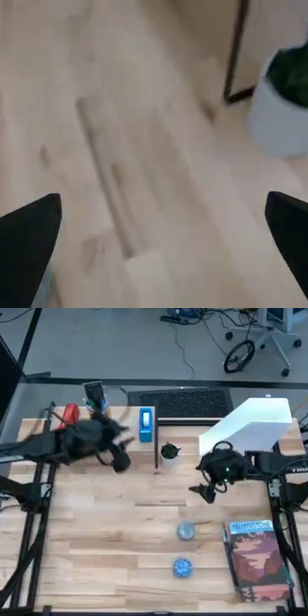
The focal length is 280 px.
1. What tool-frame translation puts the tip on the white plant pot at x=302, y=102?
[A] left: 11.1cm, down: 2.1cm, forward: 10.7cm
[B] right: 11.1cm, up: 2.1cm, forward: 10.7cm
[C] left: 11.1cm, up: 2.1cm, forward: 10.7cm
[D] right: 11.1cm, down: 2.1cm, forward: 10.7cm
B
